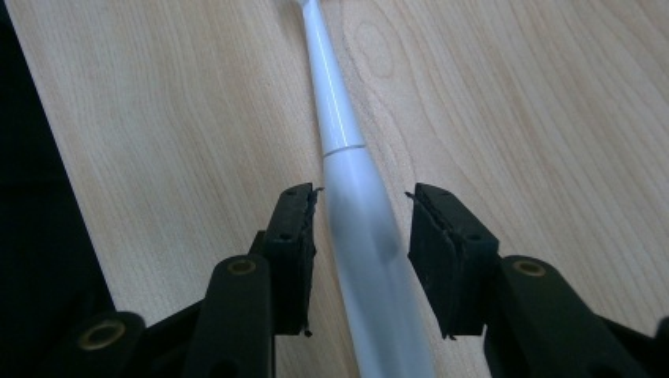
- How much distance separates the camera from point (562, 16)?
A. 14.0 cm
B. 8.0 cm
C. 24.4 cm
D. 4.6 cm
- A.
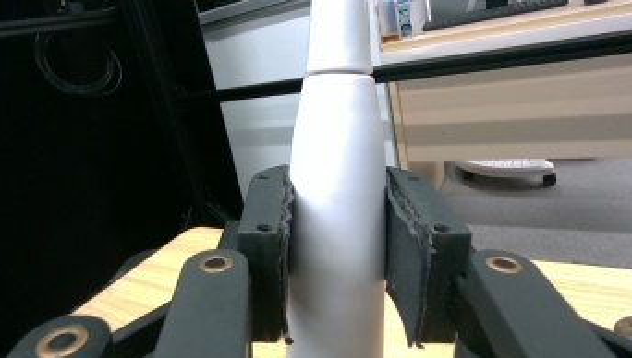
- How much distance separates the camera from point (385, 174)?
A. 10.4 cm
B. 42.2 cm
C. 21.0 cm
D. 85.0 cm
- A.
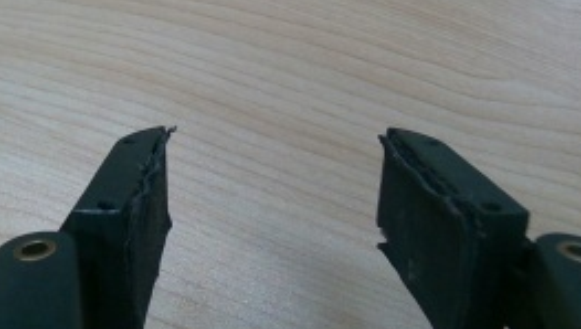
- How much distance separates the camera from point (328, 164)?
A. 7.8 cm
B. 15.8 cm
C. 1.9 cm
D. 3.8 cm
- B.
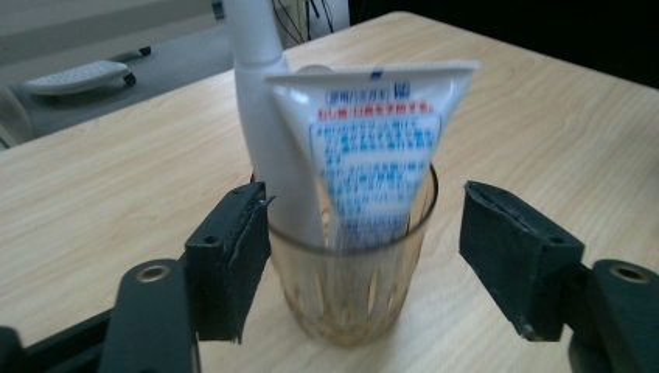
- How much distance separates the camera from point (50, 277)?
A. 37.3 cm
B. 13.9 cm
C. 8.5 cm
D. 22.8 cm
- D.
